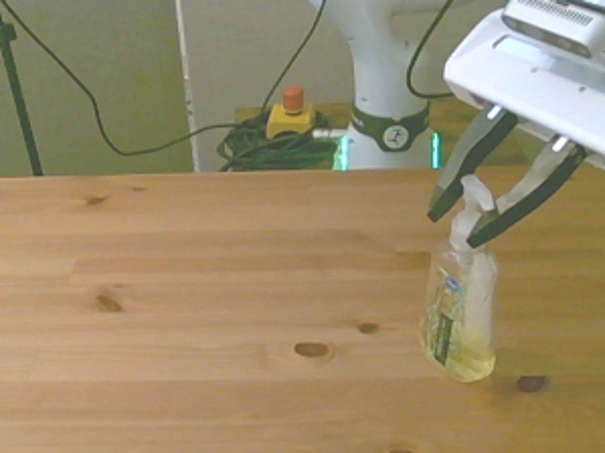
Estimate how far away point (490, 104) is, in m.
0.62
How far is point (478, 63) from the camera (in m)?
0.63
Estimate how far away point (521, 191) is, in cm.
56.6
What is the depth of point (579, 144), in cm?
55.9
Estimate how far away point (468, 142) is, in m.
0.61
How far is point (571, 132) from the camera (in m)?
0.56
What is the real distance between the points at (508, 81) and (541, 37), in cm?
4.2
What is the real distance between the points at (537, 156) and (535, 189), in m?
0.02
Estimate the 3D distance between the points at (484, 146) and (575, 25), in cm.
10.8
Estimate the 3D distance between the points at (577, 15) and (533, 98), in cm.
6.6
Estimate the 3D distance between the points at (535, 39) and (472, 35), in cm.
5.3
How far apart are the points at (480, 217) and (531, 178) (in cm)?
4.4
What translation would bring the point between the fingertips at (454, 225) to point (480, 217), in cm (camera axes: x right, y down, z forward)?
1.4, -0.6, -2.3
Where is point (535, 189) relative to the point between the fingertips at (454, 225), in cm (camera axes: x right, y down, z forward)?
5.2, -2.6, -2.8
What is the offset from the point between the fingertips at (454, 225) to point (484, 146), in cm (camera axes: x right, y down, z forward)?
2.4, -6.0, 0.5
